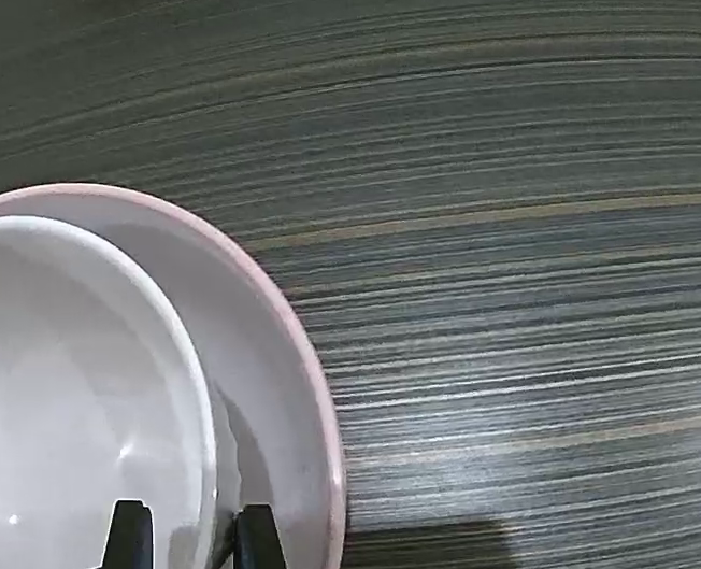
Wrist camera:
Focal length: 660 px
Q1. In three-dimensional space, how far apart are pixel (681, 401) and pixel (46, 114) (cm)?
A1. The actual distance between pixel (681, 401) and pixel (46, 114) is close to 26.3cm.

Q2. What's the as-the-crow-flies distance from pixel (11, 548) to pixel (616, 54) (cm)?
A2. Going straight from pixel (11, 548) to pixel (616, 54) covers 26.5cm.

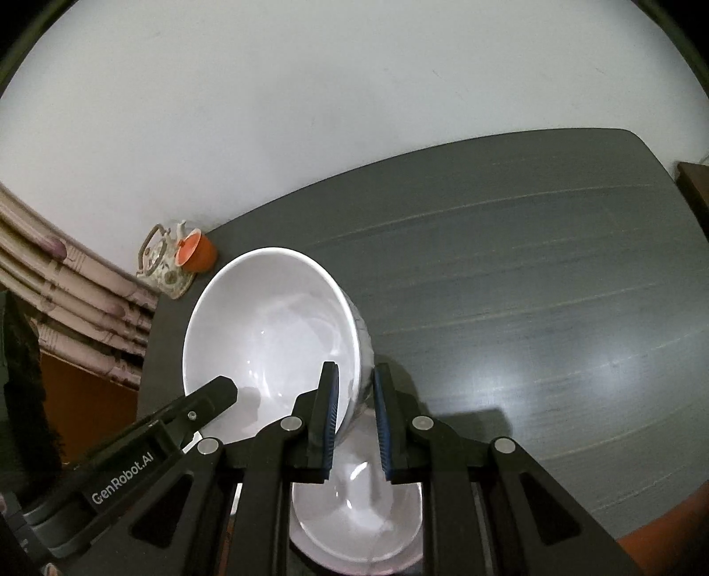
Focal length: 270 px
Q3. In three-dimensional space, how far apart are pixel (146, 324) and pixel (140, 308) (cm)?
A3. The actual distance between pixel (146, 324) and pixel (140, 308) is close to 7.4cm.

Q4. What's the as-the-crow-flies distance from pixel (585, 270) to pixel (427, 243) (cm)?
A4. Going straight from pixel (585, 270) to pixel (427, 243) covers 19.5cm.

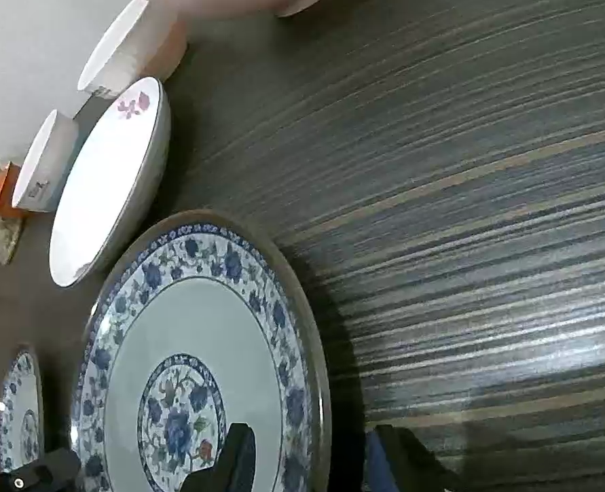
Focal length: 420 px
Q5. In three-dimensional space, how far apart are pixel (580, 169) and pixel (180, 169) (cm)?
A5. The actual distance between pixel (580, 169) and pixel (180, 169) is close to 22.7cm.

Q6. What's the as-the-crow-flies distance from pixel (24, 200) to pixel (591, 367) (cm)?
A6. Going straight from pixel (24, 200) to pixel (591, 367) covers 46.7cm.

